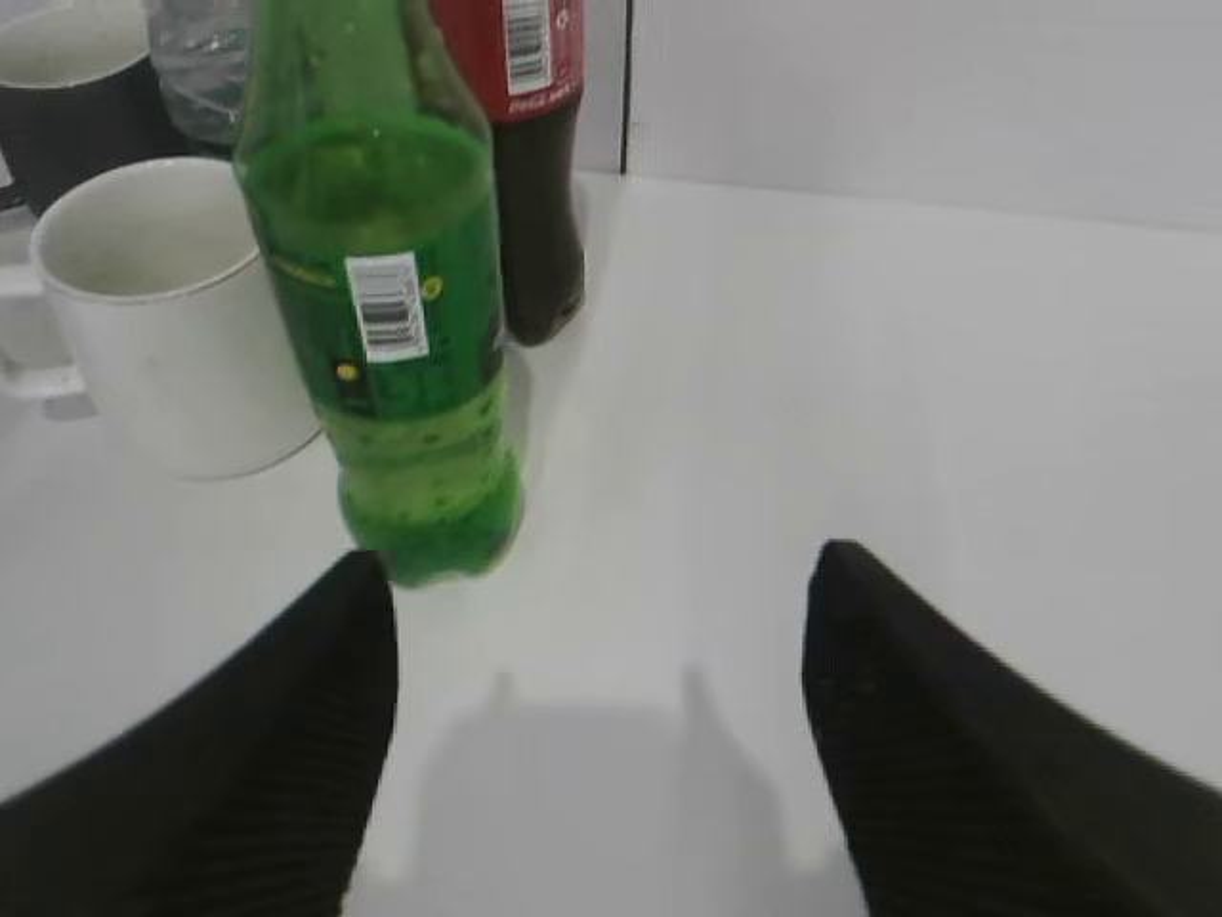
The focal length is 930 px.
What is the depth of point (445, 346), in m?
0.249
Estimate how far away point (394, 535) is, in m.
0.293
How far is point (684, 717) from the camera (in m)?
0.269
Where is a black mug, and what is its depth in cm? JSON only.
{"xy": [83, 109], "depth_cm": 40.6}
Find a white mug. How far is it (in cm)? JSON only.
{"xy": [146, 262], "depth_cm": 35.8}
